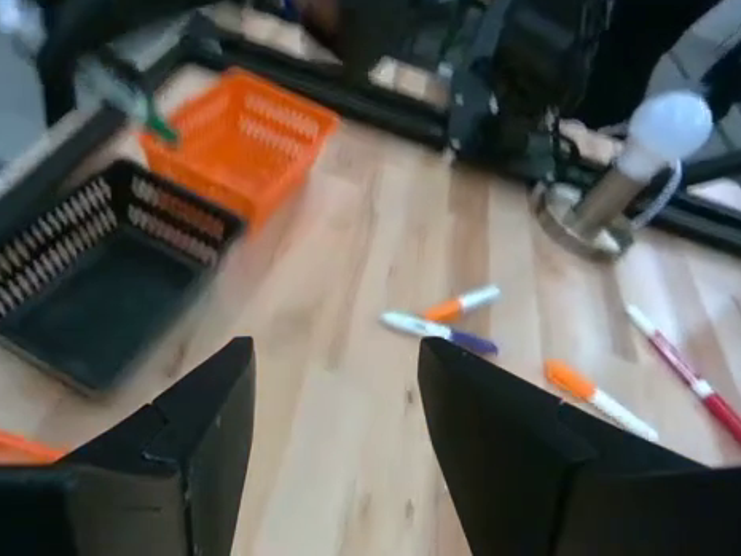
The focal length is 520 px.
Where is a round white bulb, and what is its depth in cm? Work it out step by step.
Position in the image: (671, 118)
Edges: (644, 103), (677, 161)
Span in pixels = √((677 − 644)² + (161 − 103)²) = 67 px
True span ≈ 5.7 cm
Depth = focal length × true span / span in pixels = 520 × 5.7 / 67 = 44.2 cm
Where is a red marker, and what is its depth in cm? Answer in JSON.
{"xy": [717, 407], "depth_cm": 39.8}
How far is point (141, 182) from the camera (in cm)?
37.0
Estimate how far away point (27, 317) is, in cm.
32.5
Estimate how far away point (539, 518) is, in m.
0.065
